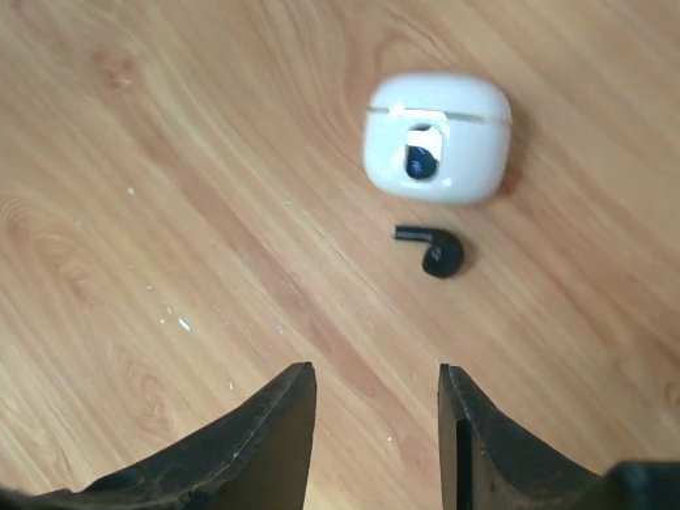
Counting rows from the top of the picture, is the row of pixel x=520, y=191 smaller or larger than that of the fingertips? Smaller
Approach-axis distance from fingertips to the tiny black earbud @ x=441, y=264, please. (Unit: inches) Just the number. 2.8
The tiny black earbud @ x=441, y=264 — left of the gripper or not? Nope
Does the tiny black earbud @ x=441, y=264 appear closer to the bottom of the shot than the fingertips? Nope
